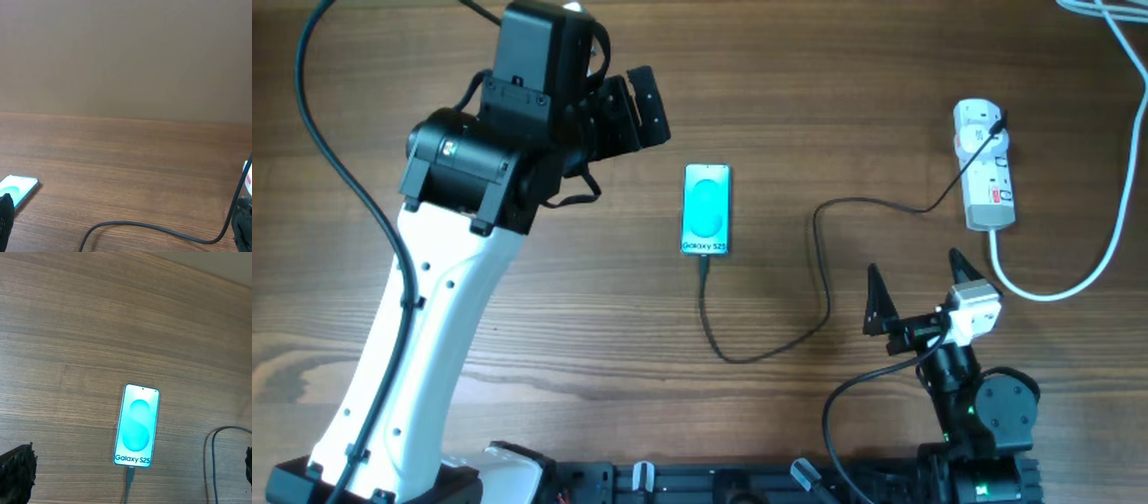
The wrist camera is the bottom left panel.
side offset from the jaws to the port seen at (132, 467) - 2 centimeters to the left
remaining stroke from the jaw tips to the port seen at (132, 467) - 22 centimeters
